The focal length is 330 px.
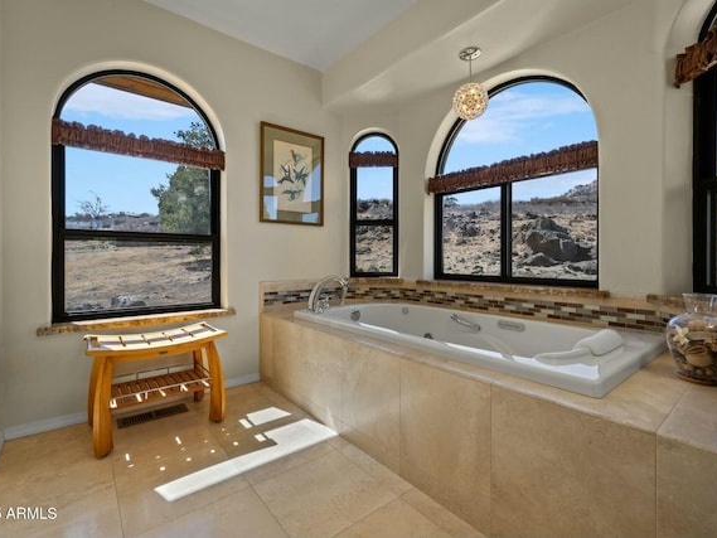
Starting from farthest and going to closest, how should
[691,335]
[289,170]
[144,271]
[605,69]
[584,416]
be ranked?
[289,170] > [144,271] > [605,69] > [691,335] > [584,416]

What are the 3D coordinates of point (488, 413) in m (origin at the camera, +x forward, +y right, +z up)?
(1.17, 0.46, -0.52)

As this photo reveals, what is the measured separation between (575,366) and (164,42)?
3.08 m

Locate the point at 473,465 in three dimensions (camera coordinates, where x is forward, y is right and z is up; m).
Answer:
(1.21, 0.42, -0.72)

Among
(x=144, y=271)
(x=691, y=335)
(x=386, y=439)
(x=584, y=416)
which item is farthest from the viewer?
(x=144, y=271)

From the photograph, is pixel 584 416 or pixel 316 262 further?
pixel 316 262

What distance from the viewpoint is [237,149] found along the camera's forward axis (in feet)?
8.66

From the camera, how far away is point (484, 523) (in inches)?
46.5

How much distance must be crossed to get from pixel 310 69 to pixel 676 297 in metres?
3.14

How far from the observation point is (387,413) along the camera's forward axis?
5.15ft

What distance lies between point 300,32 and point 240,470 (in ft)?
9.56

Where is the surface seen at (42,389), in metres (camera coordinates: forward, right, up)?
(1.99, -1.83, -0.70)

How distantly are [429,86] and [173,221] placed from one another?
2.25 m

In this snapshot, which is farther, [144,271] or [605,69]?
[144,271]

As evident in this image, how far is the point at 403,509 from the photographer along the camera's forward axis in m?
1.31

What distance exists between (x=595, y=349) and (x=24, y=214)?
9.79 ft

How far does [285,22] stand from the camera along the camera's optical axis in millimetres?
2434

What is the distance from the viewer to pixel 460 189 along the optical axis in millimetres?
2800

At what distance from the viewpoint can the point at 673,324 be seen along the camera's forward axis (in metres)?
1.23

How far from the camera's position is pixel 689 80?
1.63 metres

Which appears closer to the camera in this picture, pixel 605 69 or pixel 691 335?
pixel 691 335

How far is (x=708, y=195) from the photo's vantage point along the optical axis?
5.41ft

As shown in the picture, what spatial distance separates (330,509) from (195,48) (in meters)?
2.99
